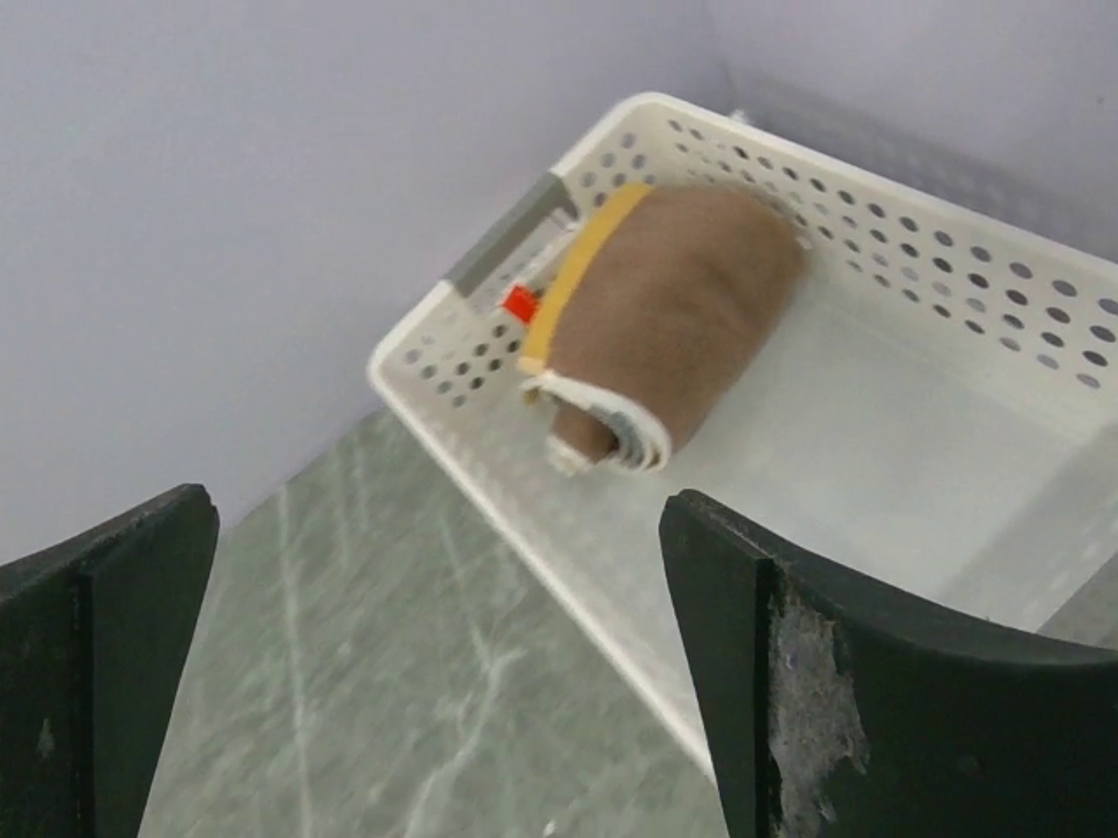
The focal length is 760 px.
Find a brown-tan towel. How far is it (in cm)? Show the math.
Pixel: (666, 301)
Endpoints: (549, 450), (744, 191)
Size in the image = √((744 − 549)² + (450 − 191)²) = 324 px
Actual size ≈ 15.6 cm
Distance = focal length × actual size ÷ size in the image = 760 × 15.6 ÷ 324 = 36.6 cm
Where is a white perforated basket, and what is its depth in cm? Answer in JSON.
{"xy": [949, 435], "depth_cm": 32.0}
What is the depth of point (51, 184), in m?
0.34
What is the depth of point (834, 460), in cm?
33.9
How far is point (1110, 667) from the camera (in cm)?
4.6
